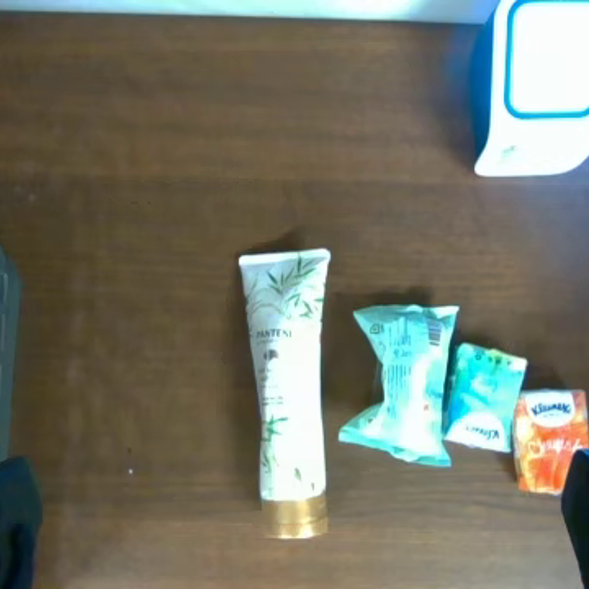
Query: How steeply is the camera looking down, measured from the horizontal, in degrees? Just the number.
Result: 83
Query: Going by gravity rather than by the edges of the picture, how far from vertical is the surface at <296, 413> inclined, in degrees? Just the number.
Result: 70
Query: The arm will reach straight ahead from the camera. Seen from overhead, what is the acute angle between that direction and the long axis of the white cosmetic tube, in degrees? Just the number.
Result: 2
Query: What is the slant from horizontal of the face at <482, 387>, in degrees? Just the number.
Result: 4
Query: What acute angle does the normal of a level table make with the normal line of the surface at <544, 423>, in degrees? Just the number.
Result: 10
